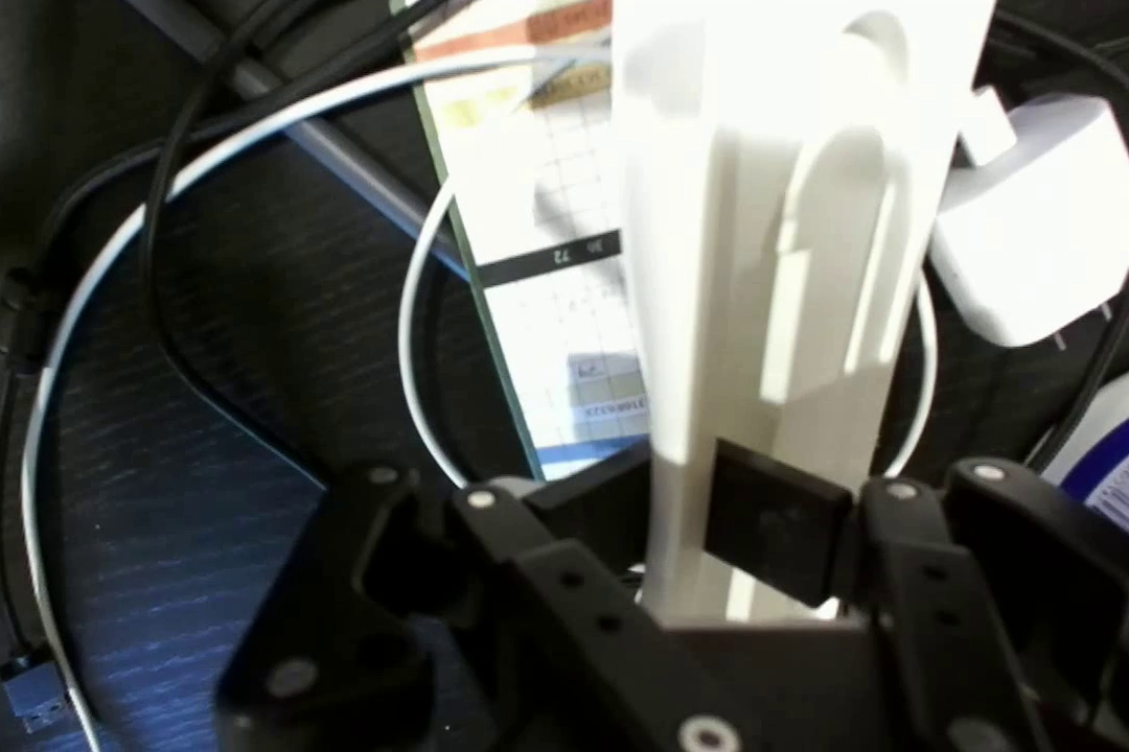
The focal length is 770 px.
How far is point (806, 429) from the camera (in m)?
0.160
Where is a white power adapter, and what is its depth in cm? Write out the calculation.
Pixel: (1041, 219)
Edges: (1009, 347), (1071, 94)
Apparent size = √((1071 - 1009)² + (347 - 94)²) = 260 px
Real size ≈ 5.9 cm
Distance from the camera = focal length · real size / apparent size = 770 · 5.9 / 260 = 17.5 cm
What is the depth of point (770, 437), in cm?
16.0
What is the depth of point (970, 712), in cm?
7.3
